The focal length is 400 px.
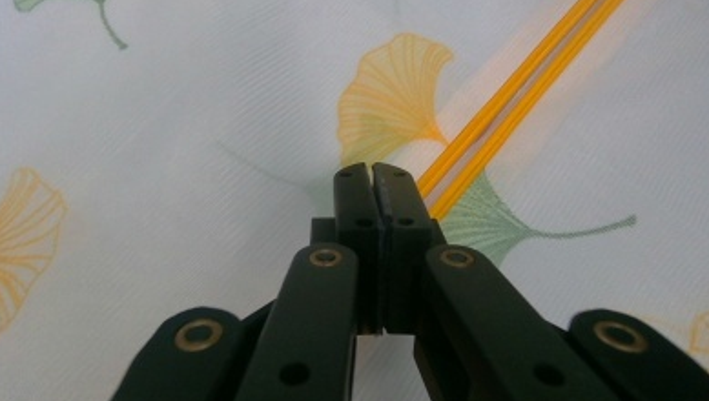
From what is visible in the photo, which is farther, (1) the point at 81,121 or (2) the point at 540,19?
(2) the point at 540,19

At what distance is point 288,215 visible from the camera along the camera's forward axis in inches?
4.43

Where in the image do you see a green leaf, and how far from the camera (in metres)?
(493, 223), 0.115 metres

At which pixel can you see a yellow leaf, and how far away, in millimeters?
[392,97], 126 millimeters

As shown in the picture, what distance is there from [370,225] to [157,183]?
69 millimetres

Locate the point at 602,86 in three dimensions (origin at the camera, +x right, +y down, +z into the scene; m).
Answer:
(0.082, -0.038, 0.133)

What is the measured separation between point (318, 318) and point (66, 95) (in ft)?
0.369

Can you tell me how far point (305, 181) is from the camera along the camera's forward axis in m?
0.116

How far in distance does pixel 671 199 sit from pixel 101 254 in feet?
0.553

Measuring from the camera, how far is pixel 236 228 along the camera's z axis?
110 mm

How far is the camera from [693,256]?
119 mm

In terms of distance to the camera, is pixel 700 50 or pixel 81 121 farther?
pixel 700 50

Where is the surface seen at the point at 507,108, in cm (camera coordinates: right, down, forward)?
(4.9, -2.9, 12.7)

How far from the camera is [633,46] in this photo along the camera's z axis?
13.9 centimetres

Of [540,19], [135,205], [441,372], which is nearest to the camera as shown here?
[441,372]

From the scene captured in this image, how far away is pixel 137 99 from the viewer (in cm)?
11.7

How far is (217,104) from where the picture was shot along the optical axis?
119mm

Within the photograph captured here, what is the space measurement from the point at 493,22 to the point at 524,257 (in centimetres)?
8.1

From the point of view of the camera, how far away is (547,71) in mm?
133
